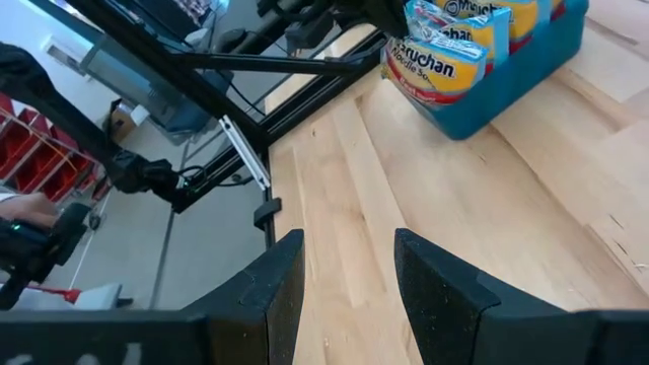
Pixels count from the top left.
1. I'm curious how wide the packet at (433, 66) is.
6.9 centimeters.
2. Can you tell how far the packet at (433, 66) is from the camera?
32.4 centimeters.
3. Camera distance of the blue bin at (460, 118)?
35.7 centimeters.
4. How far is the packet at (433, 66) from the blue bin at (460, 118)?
6.9 centimeters.
